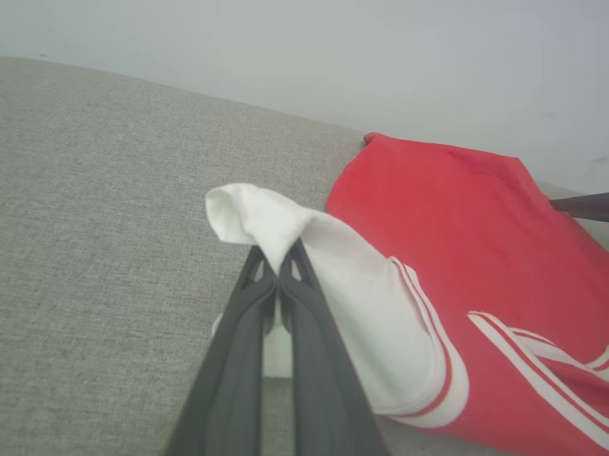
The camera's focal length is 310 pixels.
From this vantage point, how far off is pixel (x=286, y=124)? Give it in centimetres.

35.5

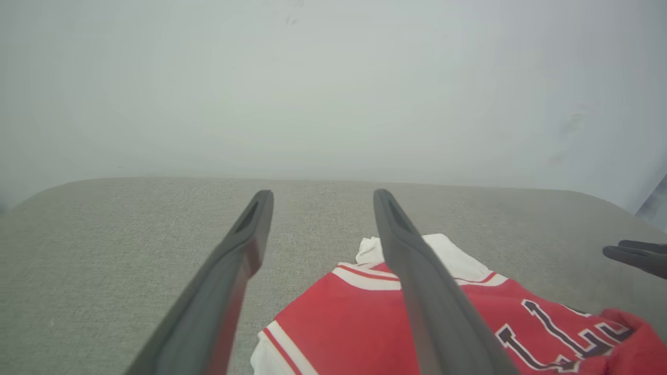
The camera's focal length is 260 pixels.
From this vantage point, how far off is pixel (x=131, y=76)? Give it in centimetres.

47.0

